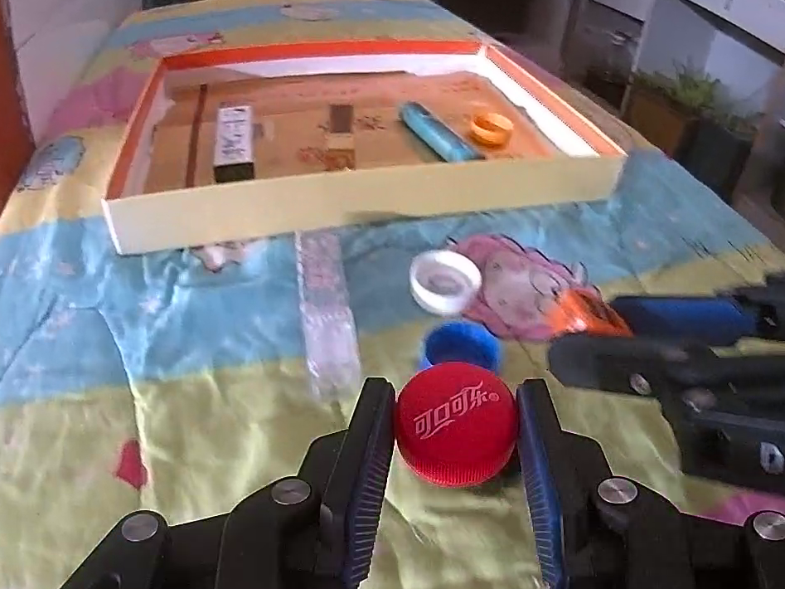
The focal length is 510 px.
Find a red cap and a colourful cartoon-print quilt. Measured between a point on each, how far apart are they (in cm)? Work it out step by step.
Red cap: at (457, 420), depth ≈ 10.7 cm
Colourful cartoon-print quilt: at (106, 386), depth ≈ 16.3 cm
Gap in the image plane ≈ 13.9 cm
Depth gap = 16.3 - 10.7 = 5.6 cm
Distance = √(gap in the image plane² + depth gap²) = √(13.9² + 5.6²) = 15.0 cm
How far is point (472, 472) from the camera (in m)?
0.104
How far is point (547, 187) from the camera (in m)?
0.296
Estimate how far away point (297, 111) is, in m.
0.356
